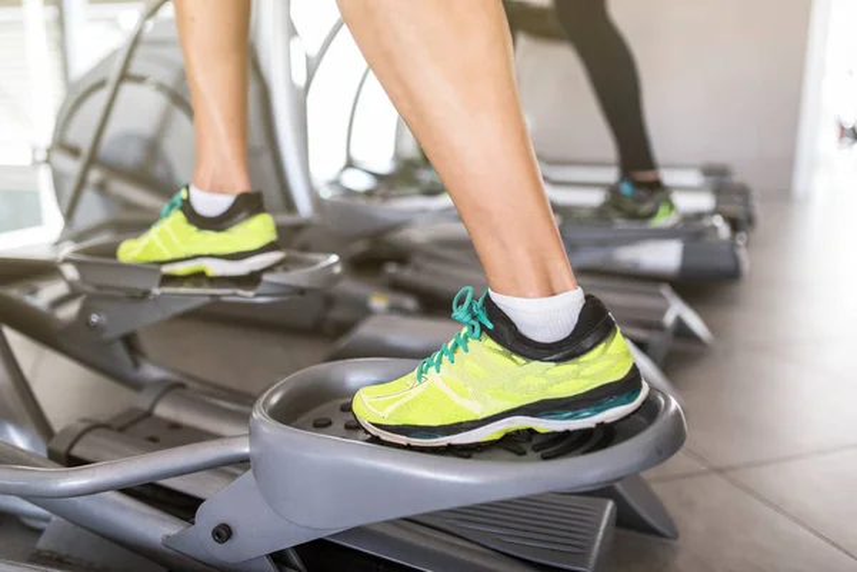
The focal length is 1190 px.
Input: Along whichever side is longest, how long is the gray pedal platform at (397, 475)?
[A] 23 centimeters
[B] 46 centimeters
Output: [B]
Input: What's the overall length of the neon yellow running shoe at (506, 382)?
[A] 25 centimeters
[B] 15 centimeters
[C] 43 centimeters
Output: [A]
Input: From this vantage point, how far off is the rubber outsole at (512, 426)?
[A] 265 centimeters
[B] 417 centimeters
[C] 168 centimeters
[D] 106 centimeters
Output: [D]
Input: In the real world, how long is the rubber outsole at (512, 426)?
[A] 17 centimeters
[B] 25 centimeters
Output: [B]
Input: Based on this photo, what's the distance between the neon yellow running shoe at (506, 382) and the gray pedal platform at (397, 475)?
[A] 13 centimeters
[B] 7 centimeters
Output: [A]
